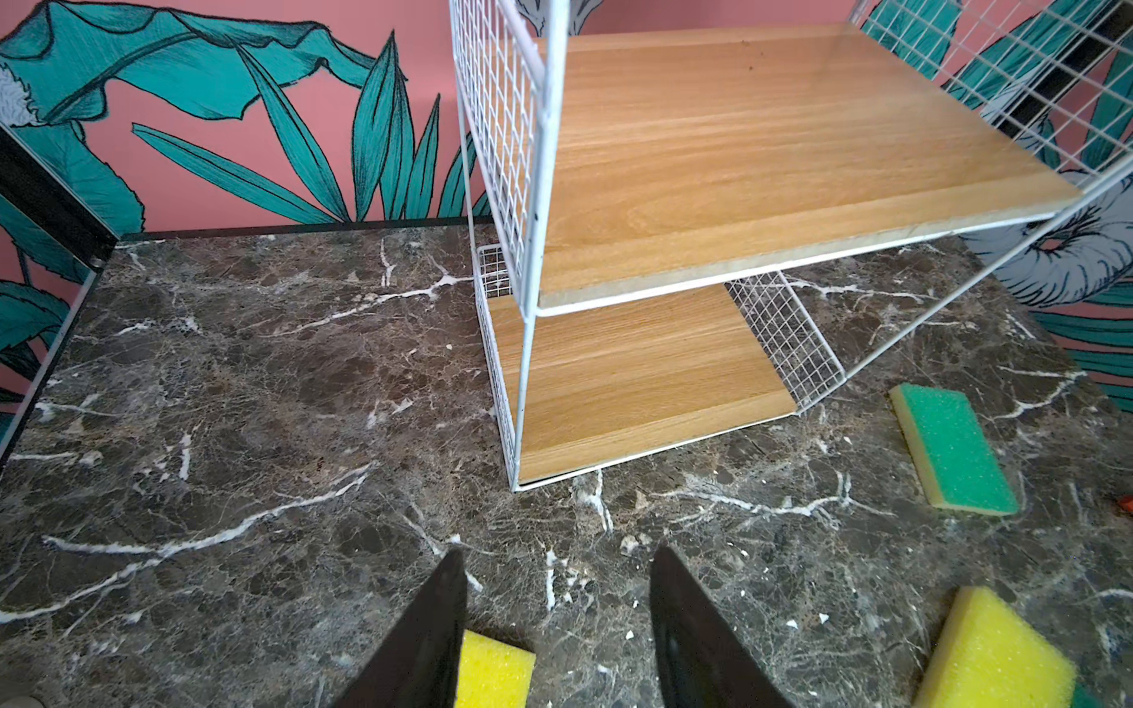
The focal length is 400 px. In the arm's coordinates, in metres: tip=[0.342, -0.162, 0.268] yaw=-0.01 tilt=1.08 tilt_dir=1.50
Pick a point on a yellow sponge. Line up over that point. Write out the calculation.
Yellow sponge: at (493, 671)
Going straight down, the gripper lands at: (514, 620)
Error right in the image ≈ -0.013 m
Error up in the image ≈ -0.027 m
Image right, in the arm's axes = (cos(yaw), sin(yaw)) = (cos(-0.01), sin(-0.01)) = (1.000, -0.010)
Image up, in the arm's axes = (-sin(yaw), cos(yaw)) = (0.010, 1.000)
Move = error right × image right + error up × image up = -0.013 × (1.000, -0.010) + (-0.027) × (0.010, 1.000) = (-0.013, -0.027) m
New position = tip + move = (0.342, -0.162) + (-0.013, -0.027) = (0.329, -0.189) m
Length of the move = √((-0.013)² + (-0.027)²) = 0.030 m
Lined up before the move (within 0.02 m)? 0.030 ≥ 0.02, so no
